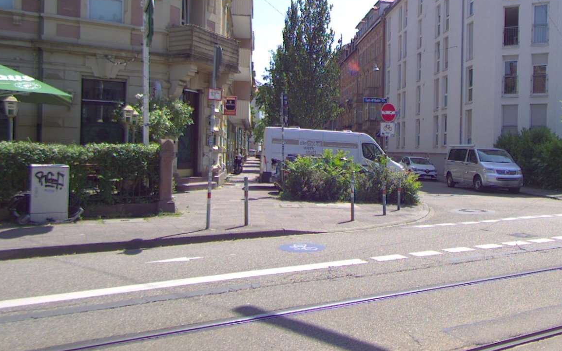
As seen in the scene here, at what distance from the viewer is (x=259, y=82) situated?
57.4 m

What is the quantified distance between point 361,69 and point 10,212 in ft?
178

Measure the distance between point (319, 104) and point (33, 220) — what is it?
1819 cm

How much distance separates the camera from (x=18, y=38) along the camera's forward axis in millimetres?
14469

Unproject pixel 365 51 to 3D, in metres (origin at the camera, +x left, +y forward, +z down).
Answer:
(-10.52, 58.16, -14.76)

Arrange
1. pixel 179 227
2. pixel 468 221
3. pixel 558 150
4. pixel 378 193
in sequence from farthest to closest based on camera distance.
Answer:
pixel 558 150
pixel 378 193
pixel 468 221
pixel 179 227

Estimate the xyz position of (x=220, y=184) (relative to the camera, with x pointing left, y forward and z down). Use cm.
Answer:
(215, 1771, 29)

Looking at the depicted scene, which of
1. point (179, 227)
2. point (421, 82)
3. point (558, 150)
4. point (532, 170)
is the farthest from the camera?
point (421, 82)

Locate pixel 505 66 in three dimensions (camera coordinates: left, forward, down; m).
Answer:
(-15.31, 31.17, -7.11)

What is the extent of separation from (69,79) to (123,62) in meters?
1.63

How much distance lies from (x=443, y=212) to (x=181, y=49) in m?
9.48

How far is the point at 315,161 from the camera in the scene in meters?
15.2

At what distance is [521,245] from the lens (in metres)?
7.31

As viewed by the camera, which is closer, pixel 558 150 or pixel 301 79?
pixel 558 150

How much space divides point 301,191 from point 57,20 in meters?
8.78

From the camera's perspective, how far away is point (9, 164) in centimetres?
946

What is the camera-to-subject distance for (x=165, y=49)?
15.9 metres

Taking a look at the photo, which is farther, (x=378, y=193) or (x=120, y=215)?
(x=378, y=193)

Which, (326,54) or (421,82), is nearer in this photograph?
(326,54)

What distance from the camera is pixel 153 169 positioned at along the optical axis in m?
10.6

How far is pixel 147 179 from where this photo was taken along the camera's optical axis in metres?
11.1

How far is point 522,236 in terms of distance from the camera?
8154 mm

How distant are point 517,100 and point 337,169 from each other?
16026mm
